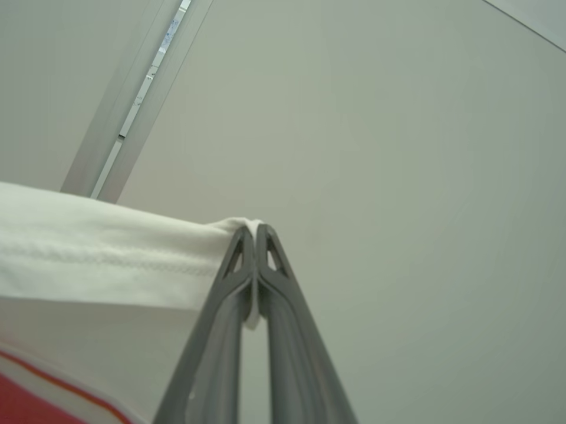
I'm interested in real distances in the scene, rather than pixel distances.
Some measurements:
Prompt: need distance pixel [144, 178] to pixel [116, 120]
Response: 10.4 cm

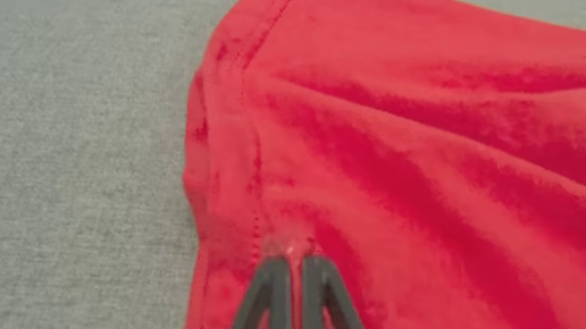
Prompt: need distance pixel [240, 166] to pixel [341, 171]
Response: 3.1 cm

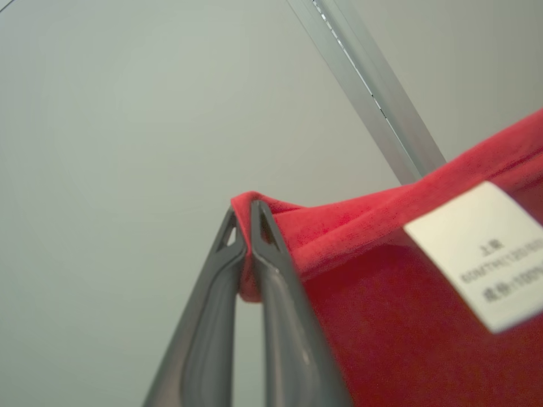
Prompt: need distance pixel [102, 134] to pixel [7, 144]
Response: 18.5 cm

